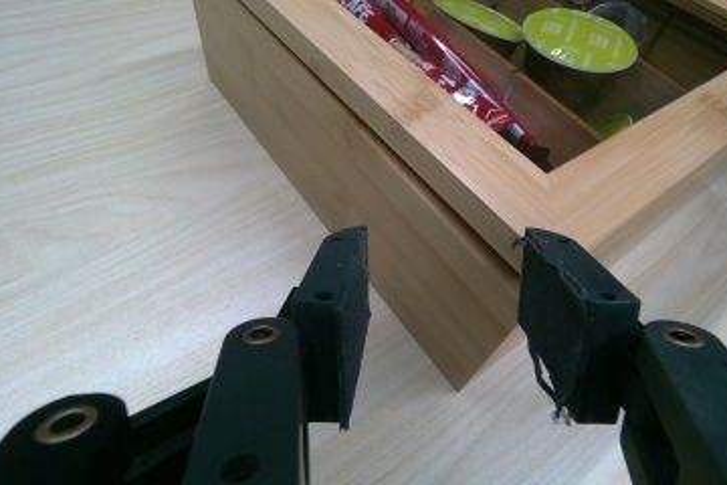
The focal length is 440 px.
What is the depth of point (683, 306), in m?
0.22
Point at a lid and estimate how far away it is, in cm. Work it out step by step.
Pixel: (574, 37)
Edges: (526, 22), (635, 58)
Size in pixels = √((635 − 526)² + (58 − 22)²) = 115 px
Physical size ≈ 5.2 cm
Distance from the camera = focal length × physical size ÷ size in pixels = 440 × 5.2 ÷ 115 = 19.9 cm
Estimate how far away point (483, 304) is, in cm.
13.6
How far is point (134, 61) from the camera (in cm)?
26.2
